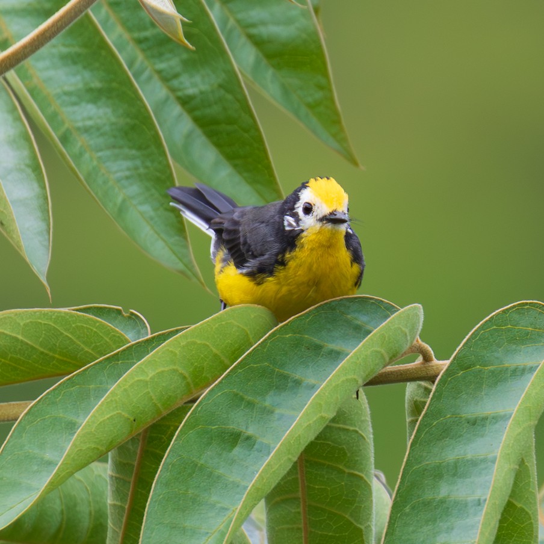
Is the point at 210,135 farther from the camera than the small yellow bird at 279,245, or is it the other way around? Return JSON.

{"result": "small yellow bird at 279,245"}

Tell me the distance from the viewpoint to the point at 121,201. Give it in m. A rough figure will do. Return JSON.

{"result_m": 0.44}

0.24 meters — is the point at 287,45 closer than that to the camera? Return JSON.

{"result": false}

